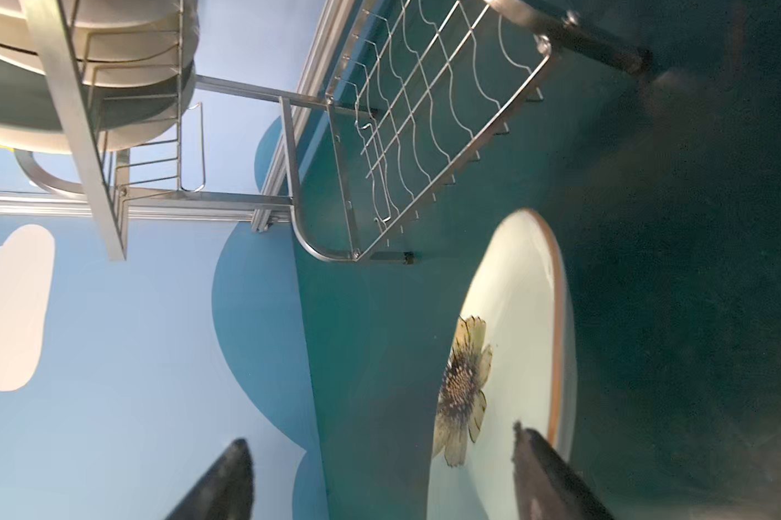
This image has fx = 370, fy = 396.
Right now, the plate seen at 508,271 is 13 centimeters from the gripper tips.
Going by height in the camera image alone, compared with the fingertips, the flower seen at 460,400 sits higher.
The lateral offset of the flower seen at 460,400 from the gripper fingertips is 5 centimeters to the right.
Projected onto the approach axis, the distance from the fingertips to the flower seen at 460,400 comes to 10 centimeters.
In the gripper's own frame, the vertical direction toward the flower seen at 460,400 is down.
